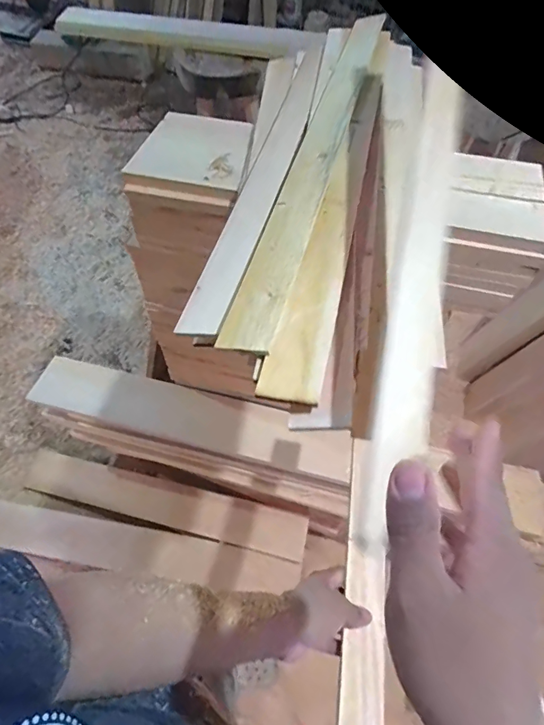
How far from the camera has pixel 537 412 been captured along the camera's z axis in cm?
124.8

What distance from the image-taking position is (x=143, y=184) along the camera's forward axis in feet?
2.185

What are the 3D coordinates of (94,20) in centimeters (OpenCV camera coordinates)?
(-78.3, -150.5, 185.8)

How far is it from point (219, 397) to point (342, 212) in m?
0.766

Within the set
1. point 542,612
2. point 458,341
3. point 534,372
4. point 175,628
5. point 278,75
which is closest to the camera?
point 175,628

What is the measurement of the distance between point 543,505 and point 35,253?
211.5cm

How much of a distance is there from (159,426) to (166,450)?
70 mm

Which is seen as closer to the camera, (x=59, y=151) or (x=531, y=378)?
(x=531, y=378)

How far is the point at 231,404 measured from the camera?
1.163m

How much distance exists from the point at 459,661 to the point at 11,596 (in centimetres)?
26.0

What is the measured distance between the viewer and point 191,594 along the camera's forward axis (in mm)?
402

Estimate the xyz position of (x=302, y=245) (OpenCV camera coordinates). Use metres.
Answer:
(0.033, -0.126, 0.452)

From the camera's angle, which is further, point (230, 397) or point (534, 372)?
point (534, 372)

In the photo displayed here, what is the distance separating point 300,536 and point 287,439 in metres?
0.329

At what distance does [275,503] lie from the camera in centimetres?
123.5

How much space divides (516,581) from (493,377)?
138.7 centimetres

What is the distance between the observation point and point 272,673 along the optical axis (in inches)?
43.90

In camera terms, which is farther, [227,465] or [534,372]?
[534,372]

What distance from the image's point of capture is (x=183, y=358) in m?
1.089

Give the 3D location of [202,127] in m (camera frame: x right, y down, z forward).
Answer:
(-0.125, -0.424, 0.763)

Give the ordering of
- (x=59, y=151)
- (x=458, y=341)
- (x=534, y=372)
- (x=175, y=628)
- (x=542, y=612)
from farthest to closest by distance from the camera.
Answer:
(x=59, y=151), (x=458, y=341), (x=534, y=372), (x=542, y=612), (x=175, y=628)

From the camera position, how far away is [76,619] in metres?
0.336

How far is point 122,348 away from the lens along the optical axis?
5.472ft
